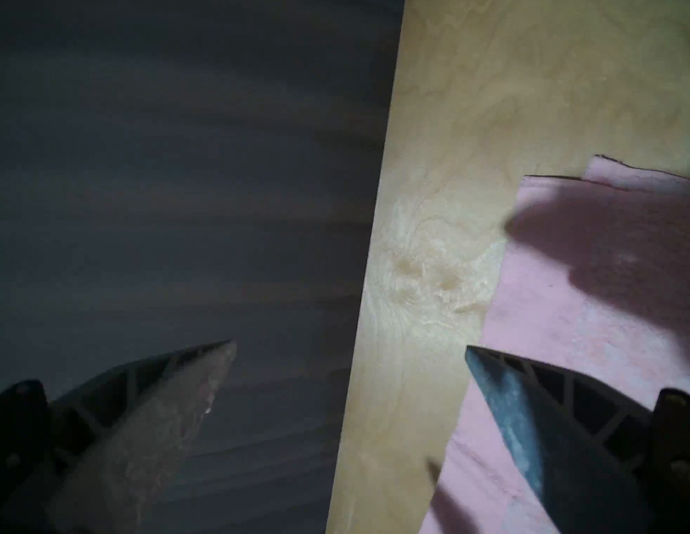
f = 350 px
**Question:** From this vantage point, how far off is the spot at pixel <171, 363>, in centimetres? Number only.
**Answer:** 8.6

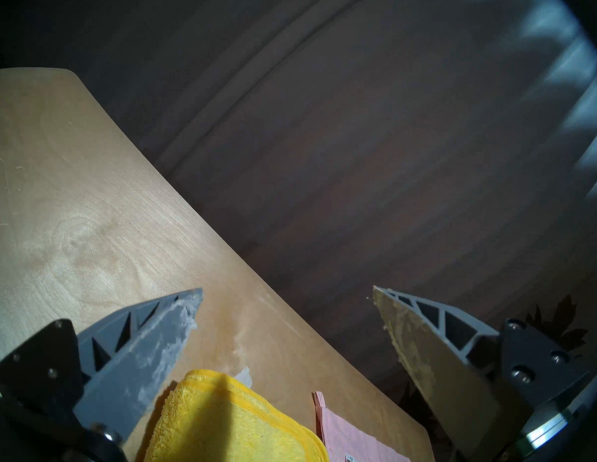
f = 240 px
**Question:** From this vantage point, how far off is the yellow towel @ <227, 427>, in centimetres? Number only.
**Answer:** 14.9

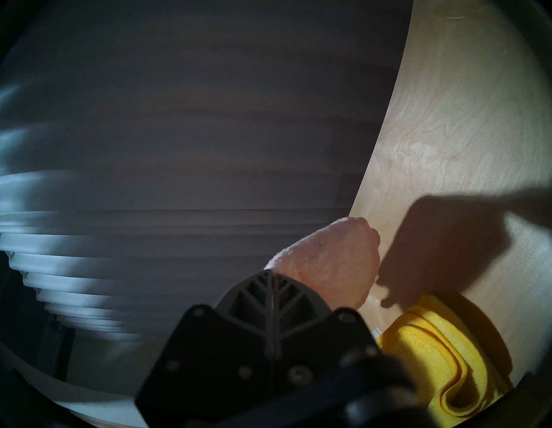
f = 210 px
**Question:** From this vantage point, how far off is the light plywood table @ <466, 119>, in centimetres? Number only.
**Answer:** 16.9

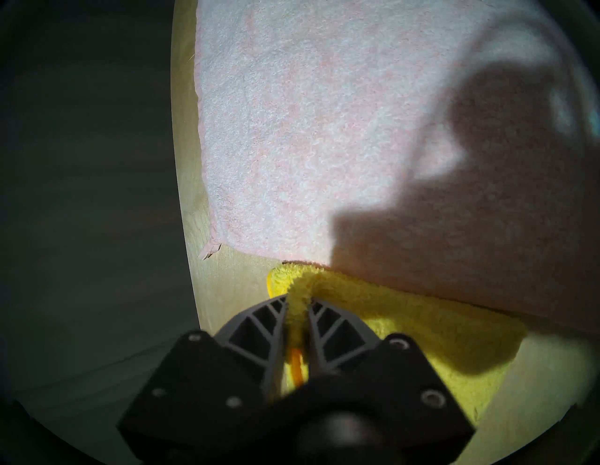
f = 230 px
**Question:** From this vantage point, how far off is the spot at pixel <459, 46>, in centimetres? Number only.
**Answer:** 7.8

